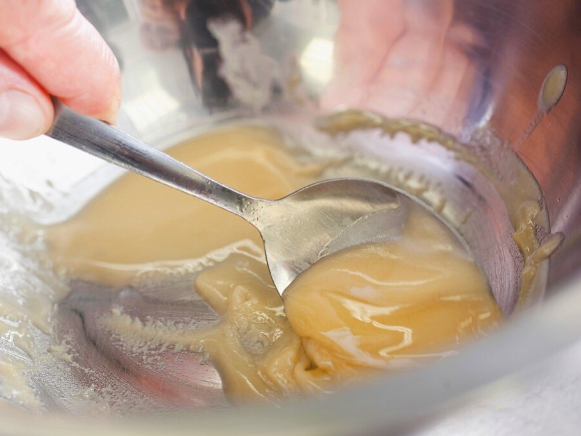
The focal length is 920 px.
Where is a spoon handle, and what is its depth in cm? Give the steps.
Position in the image: (143, 160)
Endpoints: (57, 120), (251, 209)
Apparent span = √((251 - 57)² + (209 - 120)²) = 213 px
Actual span ≈ 5.5 cm
Depth = focal length × actual span / apparent span = 920 × 5.5 / 213 = 23.8 cm
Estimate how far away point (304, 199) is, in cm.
24.9
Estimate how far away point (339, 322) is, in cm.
22.2
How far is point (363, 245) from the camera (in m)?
0.24
